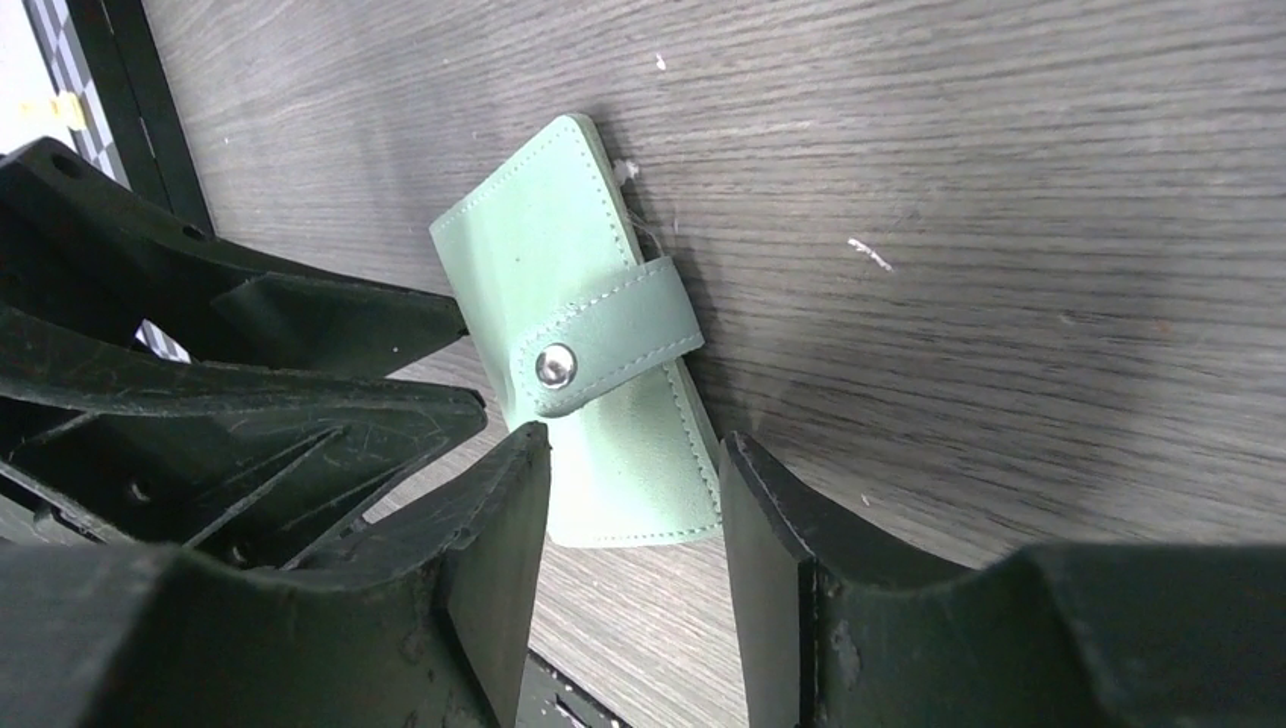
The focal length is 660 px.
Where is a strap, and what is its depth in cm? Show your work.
Position in the image: (627, 329)
Opposite edges: (515, 383), (686, 295)
Size in the image = sqrt((686 - 515)^2 + (383 - 295)^2) = 192 px
Actual size: about 4.3 cm
Depth = focal length * actual size / size in the image = 660 * 4.3 / 192 = 14.8 cm
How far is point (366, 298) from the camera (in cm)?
20.2
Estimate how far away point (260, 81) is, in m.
0.30
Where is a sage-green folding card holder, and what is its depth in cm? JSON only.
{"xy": [578, 311], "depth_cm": 14.3}
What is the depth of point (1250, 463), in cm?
9.1
